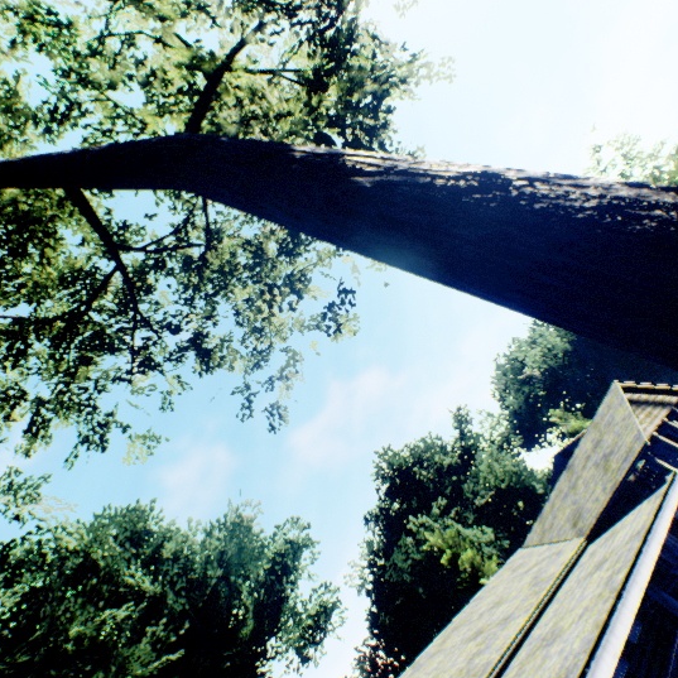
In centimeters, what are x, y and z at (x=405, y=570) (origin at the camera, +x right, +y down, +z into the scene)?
(697, 2371, 4250)

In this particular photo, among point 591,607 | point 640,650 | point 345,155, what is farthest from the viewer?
point 640,650

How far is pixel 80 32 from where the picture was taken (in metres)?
7.49

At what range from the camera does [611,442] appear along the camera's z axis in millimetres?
15845

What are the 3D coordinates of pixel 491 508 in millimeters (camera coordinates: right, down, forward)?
(18749, 20514, 49830)

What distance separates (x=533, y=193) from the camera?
1.52 meters

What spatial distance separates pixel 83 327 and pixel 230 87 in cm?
824

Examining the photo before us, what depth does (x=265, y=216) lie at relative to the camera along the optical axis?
2891mm

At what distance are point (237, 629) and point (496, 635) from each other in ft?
116

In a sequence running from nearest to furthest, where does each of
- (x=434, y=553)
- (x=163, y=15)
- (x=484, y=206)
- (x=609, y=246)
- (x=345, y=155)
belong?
(x=609, y=246) < (x=484, y=206) < (x=345, y=155) < (x=163, y=15) < (x=434, y=553)

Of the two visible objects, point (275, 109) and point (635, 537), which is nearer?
point (275, 109)

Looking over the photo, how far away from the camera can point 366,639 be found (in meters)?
46.7

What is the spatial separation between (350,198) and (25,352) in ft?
39.0

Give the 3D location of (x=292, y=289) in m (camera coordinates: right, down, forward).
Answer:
(-0.98, -1.07, 8.54)

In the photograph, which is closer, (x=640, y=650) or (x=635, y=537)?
(x=635, y=537)

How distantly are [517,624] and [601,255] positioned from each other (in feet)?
44.1

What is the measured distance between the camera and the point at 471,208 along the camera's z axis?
1.67 m

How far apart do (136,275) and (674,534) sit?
22.1 metres

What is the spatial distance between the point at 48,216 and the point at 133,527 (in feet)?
108

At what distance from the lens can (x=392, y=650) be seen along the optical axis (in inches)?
1760

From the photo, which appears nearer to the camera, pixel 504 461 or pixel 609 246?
pixel 609 246

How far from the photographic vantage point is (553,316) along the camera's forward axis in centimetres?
160

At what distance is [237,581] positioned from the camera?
36363mm
